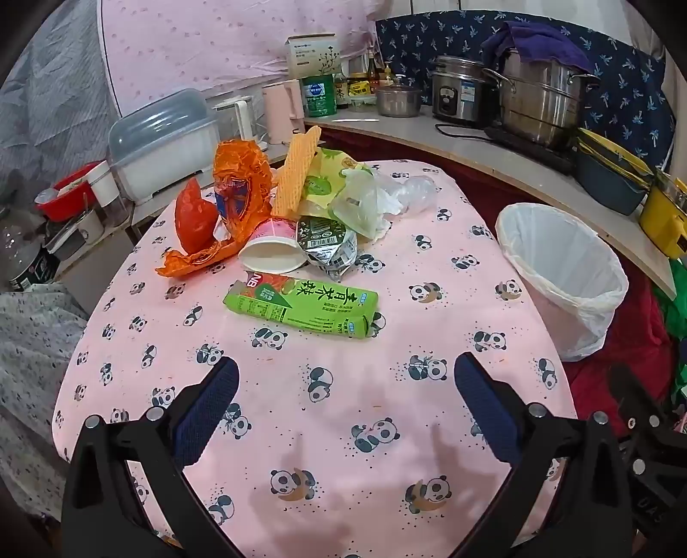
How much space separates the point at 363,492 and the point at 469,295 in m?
0.223

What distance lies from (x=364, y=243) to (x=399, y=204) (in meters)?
0.086

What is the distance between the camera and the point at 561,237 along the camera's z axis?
378 mm

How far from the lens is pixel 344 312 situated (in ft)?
0.812

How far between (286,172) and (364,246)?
0.485ft

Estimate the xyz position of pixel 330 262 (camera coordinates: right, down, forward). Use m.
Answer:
(-0.015, -0.017, 0.281)

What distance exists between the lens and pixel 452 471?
0.149 meters

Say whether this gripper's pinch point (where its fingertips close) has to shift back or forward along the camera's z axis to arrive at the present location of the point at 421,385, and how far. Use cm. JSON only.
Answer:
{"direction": "forward", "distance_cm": 7.6}

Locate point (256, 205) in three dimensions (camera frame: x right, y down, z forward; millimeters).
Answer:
(-124, -102, 346)

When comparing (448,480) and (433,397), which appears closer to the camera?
(448,480)

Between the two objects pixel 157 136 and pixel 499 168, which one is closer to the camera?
pixel 499 168

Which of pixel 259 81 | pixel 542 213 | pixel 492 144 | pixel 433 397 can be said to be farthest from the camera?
pixel 259 81

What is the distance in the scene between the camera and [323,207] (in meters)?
0.304

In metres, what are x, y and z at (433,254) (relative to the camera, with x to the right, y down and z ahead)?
(0.114, -0.030, 0.324)

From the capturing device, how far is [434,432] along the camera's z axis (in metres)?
0.175

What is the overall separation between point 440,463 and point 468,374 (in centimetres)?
12.2

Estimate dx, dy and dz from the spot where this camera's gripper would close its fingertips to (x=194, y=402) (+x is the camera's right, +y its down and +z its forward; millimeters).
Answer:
(-51, 8, -58)

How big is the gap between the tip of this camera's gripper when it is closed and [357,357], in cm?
11.1

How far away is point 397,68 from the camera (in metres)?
1.044

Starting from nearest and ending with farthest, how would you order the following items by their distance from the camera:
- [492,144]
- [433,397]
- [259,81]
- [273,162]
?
[433,397], [492,144], [273,162], [259,81]

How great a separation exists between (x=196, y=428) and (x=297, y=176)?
1.024 ft

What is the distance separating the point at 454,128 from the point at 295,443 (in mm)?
906

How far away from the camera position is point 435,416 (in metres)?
0.185

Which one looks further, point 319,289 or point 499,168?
point 499,168

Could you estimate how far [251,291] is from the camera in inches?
11.13

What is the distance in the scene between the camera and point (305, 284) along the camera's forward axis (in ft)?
0.917

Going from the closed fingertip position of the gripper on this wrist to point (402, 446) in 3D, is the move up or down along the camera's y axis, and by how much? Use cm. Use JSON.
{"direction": "down", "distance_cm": 9.5}
